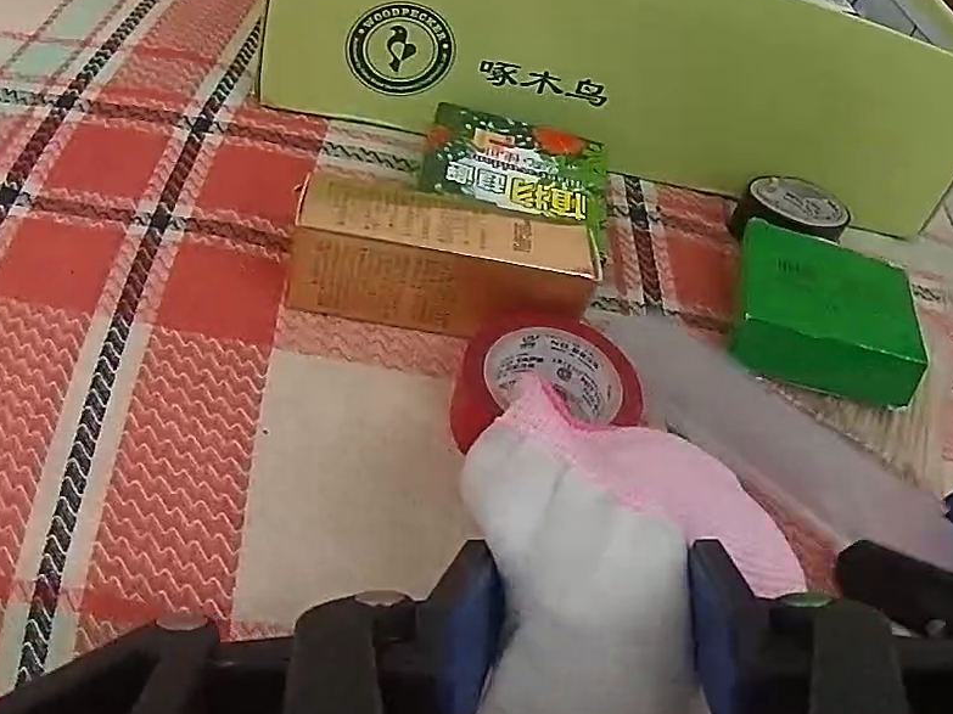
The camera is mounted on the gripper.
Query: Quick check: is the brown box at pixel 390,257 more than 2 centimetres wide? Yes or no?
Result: Yes.
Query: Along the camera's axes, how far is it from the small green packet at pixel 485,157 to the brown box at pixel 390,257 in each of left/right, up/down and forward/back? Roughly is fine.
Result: Left: 2 centimetres, down: 4 centimetres, back: 5 centimetres.
